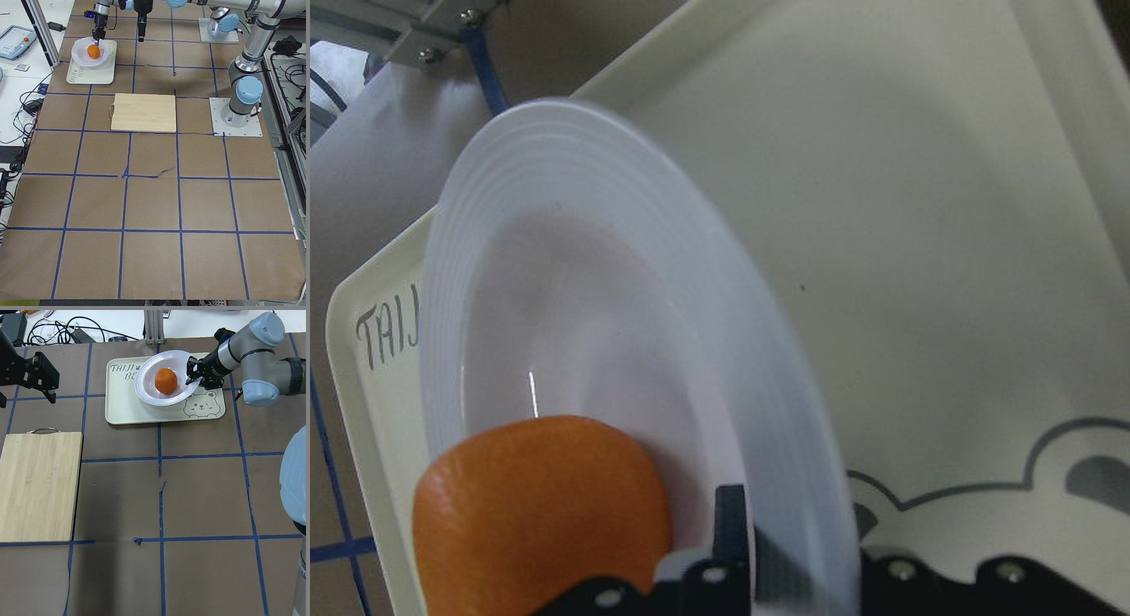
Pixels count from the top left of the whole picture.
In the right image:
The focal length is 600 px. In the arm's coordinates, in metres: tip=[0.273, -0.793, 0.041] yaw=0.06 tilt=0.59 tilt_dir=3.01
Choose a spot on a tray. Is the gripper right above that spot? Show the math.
Tray: at (949, 256)
Where the gripper would land: (818, 488)
Offset right in the picture ≈ 0.042 m
Offset up in the picture ≈ 0.071 m
Picture right, in the arm's axes = (cos(yaw), sin(yaw)) = (cos(0.06), sin(0.06)) = (0.998, 0.060)
Picture up, in the arm's axes = (-sin(yaw), cos(yaw)) = (-0.060, 0.998)
Move = offset right × picture right + offset up × picture up = 0.042 × (0.998, 0.060) + 0.071 × (-0.060, 0.998) = (0.038, 0.073) m
Target = tip + move = (0.273, -0.793) + (0.038, 0.073) = (0.311, -0.720) m
Distance to move = √(0.038² + 0.073²) = 0.082 m
Lined up (within 0.02 m)? 0.082 ≥ 0.02, so no
